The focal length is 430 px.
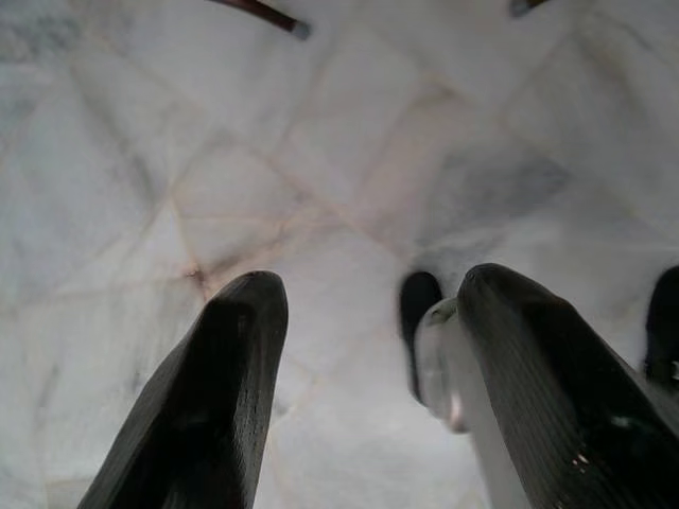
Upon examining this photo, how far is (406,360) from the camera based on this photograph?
2.176 ft

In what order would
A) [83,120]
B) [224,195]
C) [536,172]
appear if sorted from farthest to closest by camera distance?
[83,120], [224,195], [536,172]

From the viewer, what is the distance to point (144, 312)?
733 mm

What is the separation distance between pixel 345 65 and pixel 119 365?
63.3 cm

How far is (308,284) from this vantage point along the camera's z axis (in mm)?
685

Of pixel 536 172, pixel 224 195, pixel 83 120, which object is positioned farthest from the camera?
pixel 83 120

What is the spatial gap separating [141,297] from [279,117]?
0.38m

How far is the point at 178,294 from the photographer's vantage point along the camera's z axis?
0.72 m

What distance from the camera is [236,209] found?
703 millimetres

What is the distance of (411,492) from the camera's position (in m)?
0.67

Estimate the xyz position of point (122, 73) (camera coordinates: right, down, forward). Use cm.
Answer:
(-40.3, -33.5, 77.8)

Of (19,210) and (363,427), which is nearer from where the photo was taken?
(363,427)

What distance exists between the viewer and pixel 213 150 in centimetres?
71.2

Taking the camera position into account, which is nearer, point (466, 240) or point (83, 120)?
point (466, 240)

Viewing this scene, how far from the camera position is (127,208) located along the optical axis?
74.2 cm

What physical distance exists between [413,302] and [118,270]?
0.51 m

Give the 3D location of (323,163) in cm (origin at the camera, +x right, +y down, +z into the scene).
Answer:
(-3.2, -14.7, 68.0)

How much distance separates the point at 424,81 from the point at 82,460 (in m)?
0.88

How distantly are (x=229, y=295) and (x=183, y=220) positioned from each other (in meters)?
0.69

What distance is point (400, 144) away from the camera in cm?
66.1

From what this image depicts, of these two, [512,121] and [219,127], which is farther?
[219,127]

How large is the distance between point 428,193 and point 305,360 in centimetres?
32.5

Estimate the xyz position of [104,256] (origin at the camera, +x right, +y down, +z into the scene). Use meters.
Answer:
(-0.419, -0.002, 0.750)
